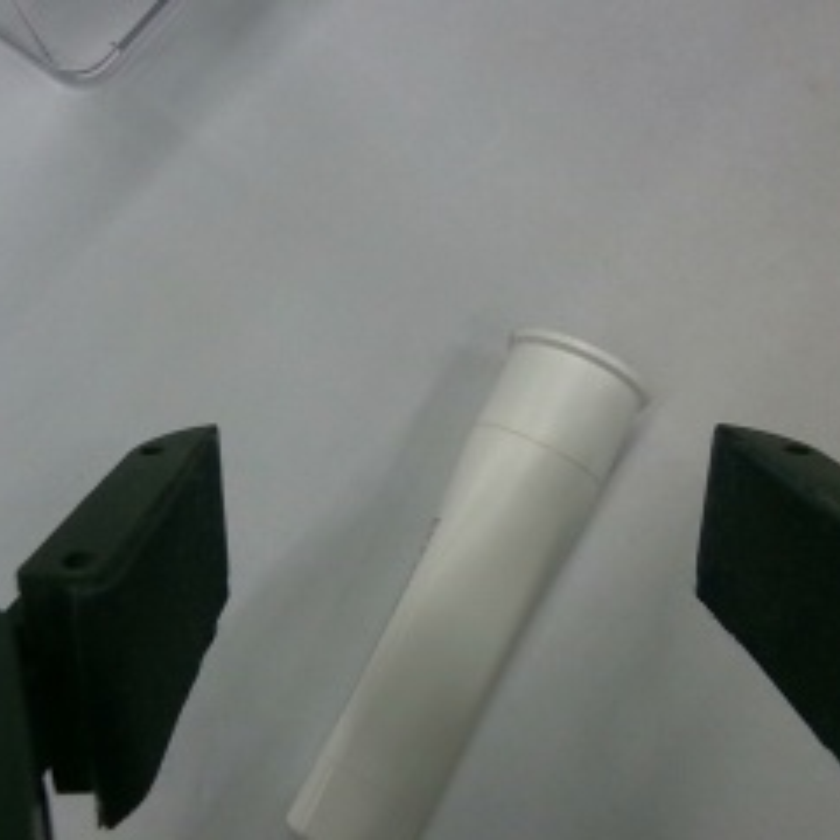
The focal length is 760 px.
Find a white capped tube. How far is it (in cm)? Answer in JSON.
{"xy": [484, 593], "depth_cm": 11.9}
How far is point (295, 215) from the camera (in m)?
0.156
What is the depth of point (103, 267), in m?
0.154
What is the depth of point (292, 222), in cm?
15.6
